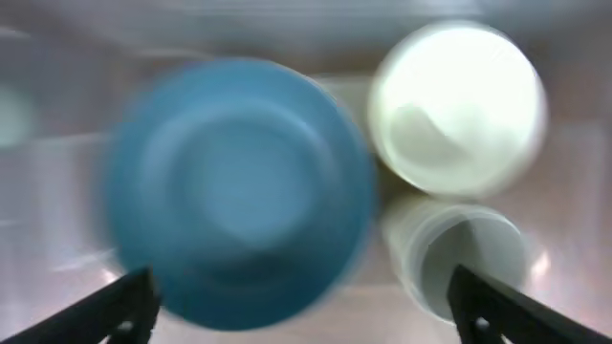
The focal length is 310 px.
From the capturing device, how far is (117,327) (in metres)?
0.08

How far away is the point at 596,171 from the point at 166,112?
0.41 meters

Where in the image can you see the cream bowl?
(458,106)

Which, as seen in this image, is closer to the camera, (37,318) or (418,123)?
(418,123)

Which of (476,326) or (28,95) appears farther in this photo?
(28,95)

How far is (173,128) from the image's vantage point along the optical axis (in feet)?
0.81

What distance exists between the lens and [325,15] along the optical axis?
0.669 feet

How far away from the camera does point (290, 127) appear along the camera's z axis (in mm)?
269

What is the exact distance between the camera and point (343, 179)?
0.27m

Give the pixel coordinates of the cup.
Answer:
(464, 252)

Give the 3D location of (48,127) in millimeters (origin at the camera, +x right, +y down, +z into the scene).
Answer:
(-253, -44, 300)

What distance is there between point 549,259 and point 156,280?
14.90 inches

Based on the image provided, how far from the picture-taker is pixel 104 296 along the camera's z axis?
0.237 feet

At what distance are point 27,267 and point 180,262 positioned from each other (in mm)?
192

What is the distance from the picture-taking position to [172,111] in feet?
0.78

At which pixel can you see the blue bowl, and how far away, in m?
(240, 192), 0.281 m

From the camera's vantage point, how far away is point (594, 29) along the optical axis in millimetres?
275

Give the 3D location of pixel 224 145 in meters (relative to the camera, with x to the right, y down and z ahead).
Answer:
(-0.073, -0.024, 0.274)

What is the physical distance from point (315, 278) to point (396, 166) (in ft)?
0.38
